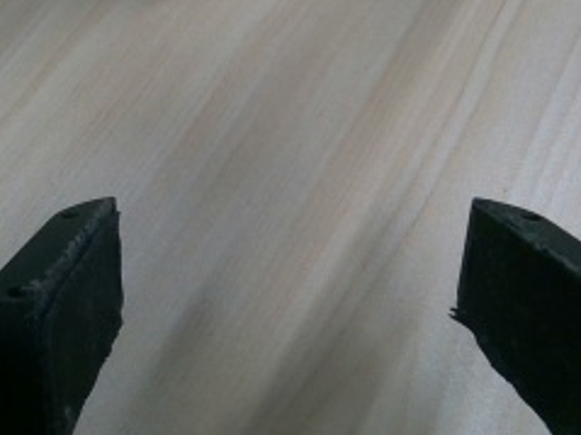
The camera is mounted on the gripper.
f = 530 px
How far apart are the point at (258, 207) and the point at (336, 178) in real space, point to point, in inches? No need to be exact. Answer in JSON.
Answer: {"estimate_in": 1}
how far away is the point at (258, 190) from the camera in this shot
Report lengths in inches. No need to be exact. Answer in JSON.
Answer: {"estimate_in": 6}
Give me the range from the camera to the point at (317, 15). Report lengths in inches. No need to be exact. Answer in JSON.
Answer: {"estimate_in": 6}
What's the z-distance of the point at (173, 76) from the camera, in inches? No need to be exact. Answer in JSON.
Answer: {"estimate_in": 6}
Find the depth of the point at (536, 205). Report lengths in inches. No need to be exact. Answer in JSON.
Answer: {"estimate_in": 6}
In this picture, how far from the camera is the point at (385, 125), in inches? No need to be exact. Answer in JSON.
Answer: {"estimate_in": 6}
